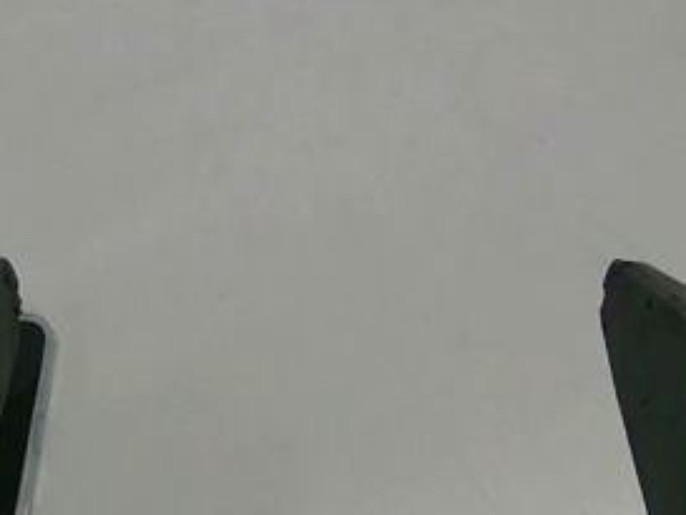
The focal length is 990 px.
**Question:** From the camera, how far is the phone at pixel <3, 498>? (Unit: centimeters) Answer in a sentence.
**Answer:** The phone at pixel <3, 498> lies at roughly 44.8 centimeters from the camera.

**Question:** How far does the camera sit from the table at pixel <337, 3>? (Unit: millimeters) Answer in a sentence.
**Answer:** From where the picture was taken, the table at pixel <337, 3> is about 563 millimeters away.

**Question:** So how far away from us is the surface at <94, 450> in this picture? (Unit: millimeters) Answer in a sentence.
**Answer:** The estimated depth of the surface at <94, 450> from the camera is 462 millimeters.

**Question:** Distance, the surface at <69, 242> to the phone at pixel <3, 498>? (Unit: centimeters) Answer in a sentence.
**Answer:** The real-world distance between the surface at <69, 242> and the phone at pixel <3, 498> is approximately 13.1 centimeters.

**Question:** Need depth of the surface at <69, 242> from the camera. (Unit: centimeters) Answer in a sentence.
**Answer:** In this image, the depth of the surface at <69, 242> is roughly 50.8 centimeters.

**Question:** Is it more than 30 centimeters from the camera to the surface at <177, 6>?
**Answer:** yes

